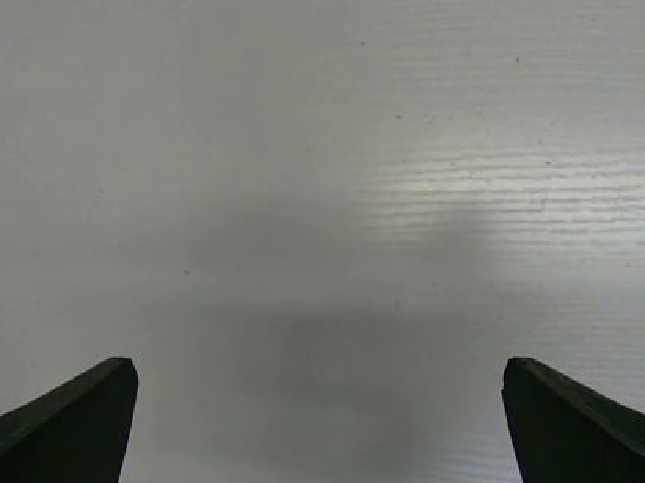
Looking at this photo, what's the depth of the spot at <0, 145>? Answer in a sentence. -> The distance from the camera to the spot at <0, 145> is 30.6 cm.
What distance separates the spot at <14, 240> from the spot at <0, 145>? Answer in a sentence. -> A string stretched from the spot at <14, 240> to the spot at <0, 145> would measure 4.7 cm.
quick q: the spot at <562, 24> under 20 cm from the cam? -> no
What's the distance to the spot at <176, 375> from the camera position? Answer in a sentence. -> Seen from the camera, the spot at <176, 375> lies at a depth of 28.9 cm.
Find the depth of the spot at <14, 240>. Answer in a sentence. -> The estimated depth of the spot at <14, 240> from the camera is 30.6 cm.
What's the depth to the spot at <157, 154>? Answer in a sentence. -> Seen from the camera, the spot at <157, 154> lies at a depth of 28.8 cm.
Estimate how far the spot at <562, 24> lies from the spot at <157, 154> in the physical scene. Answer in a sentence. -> The distance separating the spot at <157, 154> and the spot at <562, 24> is roughly 18.2 cm.
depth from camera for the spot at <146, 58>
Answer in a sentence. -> The image puts the spot at <146, 58> at a depth of 28.7 cm.
